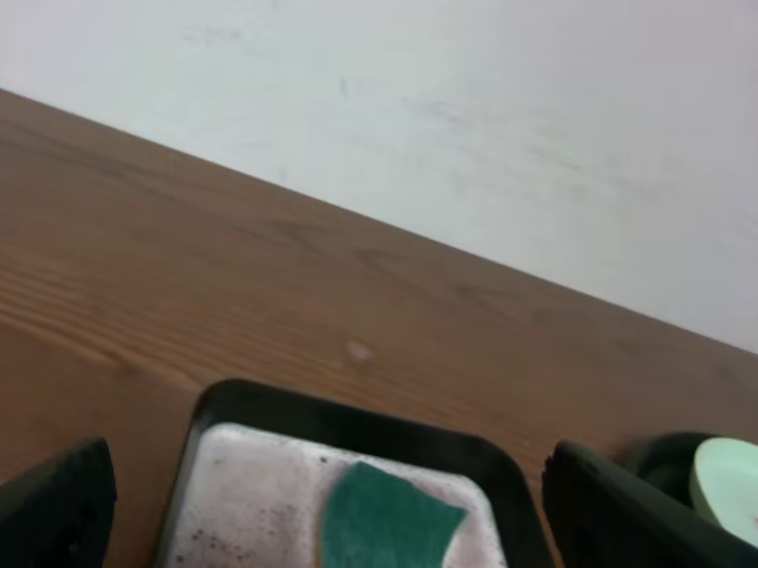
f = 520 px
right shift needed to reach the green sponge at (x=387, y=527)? Yes
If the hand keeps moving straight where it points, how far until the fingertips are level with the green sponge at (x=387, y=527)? Close to 98mm.
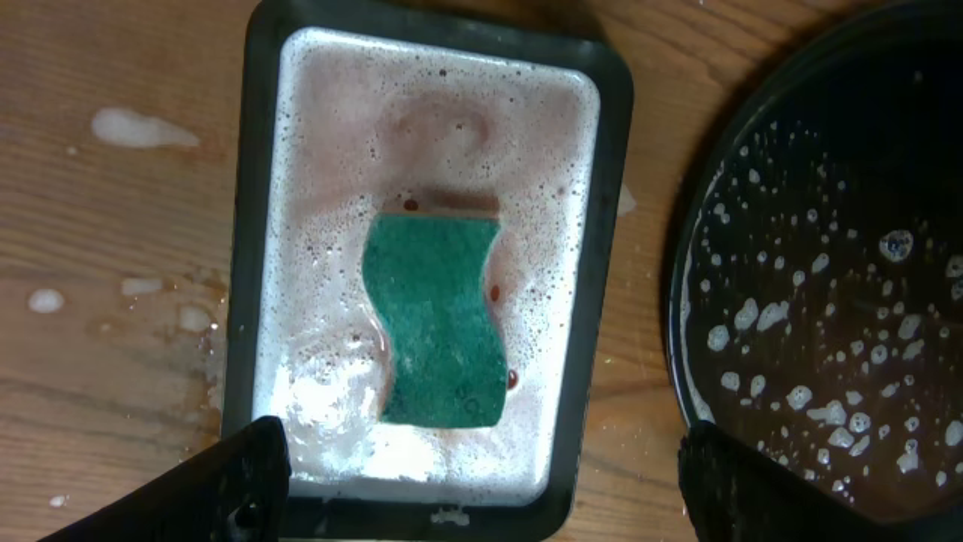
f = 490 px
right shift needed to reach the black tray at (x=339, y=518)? No
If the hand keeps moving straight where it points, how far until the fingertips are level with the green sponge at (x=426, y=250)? Close to 161mm.
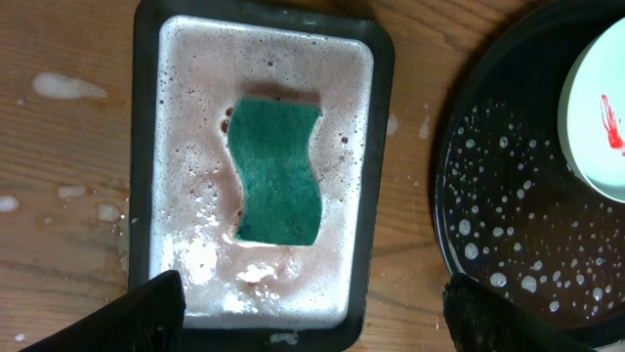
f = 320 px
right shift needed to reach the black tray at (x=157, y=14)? No
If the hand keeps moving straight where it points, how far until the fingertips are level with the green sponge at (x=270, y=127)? Close to 167mm.
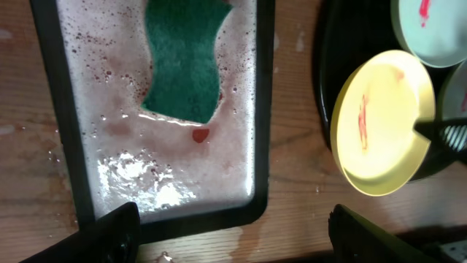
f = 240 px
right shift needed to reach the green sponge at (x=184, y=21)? No
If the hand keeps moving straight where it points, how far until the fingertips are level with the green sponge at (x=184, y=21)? Close to 154mm.
